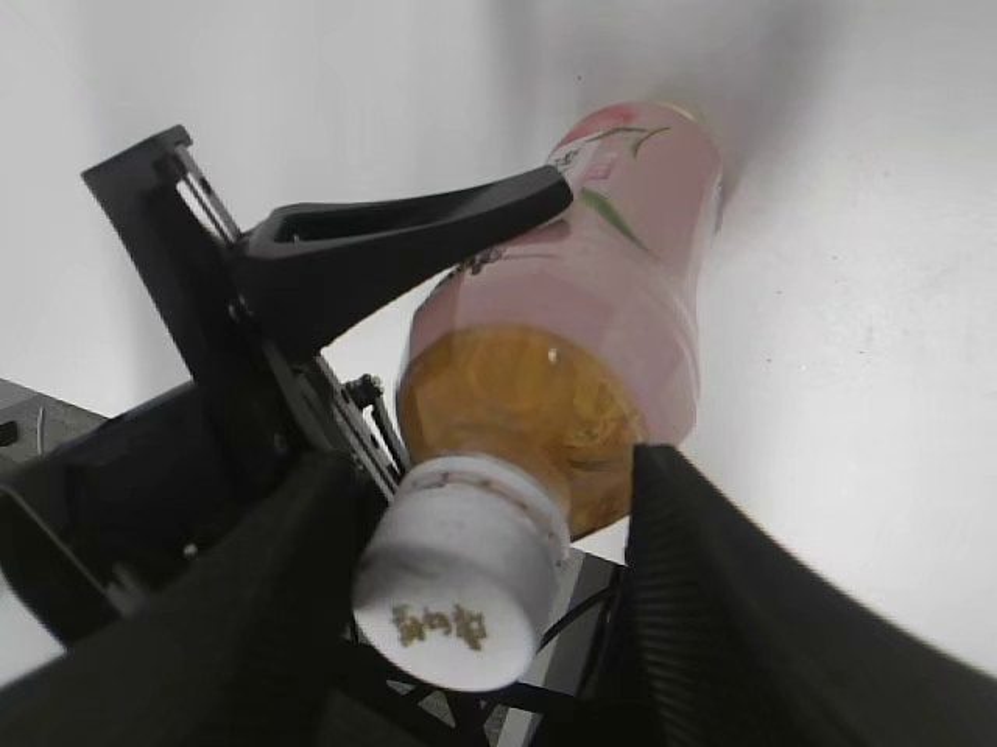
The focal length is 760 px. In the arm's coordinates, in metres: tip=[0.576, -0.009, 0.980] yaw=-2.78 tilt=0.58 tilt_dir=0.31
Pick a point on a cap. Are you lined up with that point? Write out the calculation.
Cap: pixel (460, 568)
Going straight down, the gripper lands at: (494, 505)
Error right in the image: about 0.004 m
Error up in the image: about 0.000 m
Image right, in the arm's axes = (cos(yaw), sin(yaw)) = (cos(-2.78), sin(-2.78)) = (-0.935, -0.354)
Image up, in the arm's axes = (-sin(yaw), cos(yaw)) = (0.354, -0.935)
Move = error right * image right + error up * image up = 0.004 * (-0.935, -0.354) + 0.000 * (0.354, -0.935) = (-0.004, -0.001) m
Goal = tip + move = (0.576, -0.009) + (-0.004, -0.001) = (0.572, -0.010) m
Length of the move = sqrt((-0.004)^2 + (-0.001)^2) = 0.004 m
Lined up (within 0.02 m)? 0.004 < 0.02, so yes
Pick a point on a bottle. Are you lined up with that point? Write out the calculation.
Bottle: pixel (608, 312)
Going straight down, the gripper lands at: (494, 505)
Error right in the image: about -0.001 m
Error up in the image: about 0.020 m
Image right, in the arm's axes = (cos(yaw), sin(yaw)) = (cos(-2.78), sin(-2.78)) = (-0.935, -0.354)
Image up, in the arm's axes = (-sin(yaw), cos(yaw)) = (0.354, -0.935)
Move = error right * image right + error up * image up = -0.001 * (-0.935, -0.354) + 0.020 * (0.354, -0.935) = (0.008, -0.018) m
Goal = tip + move = (0.576, -0.009) + (0.008, -0.018) = (0.584, -0.027) m
Length of the move = sqrt(0.008^2 + (-0.018)^2) = 0.01970 m
Lined up (within 0.02 m)? 0.01970 < 0.02, so yes
